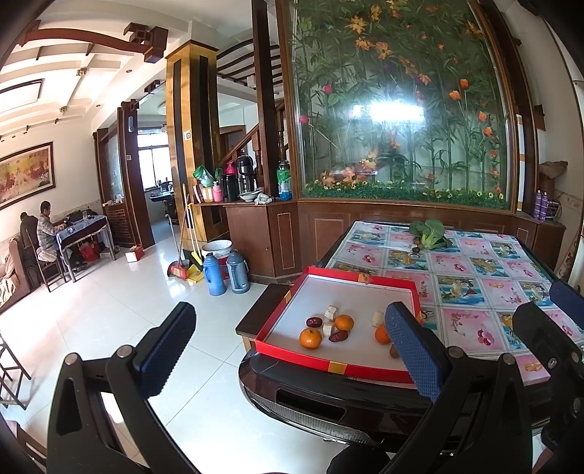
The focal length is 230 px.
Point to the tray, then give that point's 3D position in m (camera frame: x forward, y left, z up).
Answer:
(288, 357), at (0.292, 0.001, -0.169)

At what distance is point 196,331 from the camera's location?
1.349 metres

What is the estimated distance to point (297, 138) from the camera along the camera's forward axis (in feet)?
5.124

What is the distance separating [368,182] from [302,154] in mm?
534

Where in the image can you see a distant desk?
(84, 229)

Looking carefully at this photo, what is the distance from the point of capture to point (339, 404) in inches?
9.02

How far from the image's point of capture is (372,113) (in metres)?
1.302

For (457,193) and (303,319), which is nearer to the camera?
(303,319)

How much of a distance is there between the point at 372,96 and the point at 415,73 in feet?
1.278

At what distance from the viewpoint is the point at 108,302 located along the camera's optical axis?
161.7 cm

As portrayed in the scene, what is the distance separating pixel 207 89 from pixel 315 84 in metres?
1.176

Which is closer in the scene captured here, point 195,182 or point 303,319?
point 303,319

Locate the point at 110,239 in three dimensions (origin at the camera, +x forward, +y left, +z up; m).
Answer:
(2.619, 2.711, 0.017)

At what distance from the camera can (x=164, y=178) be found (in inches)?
178.56

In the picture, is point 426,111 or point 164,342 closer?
point 164,342

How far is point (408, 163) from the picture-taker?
133.9 cm

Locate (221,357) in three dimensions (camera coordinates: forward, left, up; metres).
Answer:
(1.141, 0.396, -0.680)

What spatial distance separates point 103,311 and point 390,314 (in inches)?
91.35

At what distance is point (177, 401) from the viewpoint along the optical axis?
81.4 cm
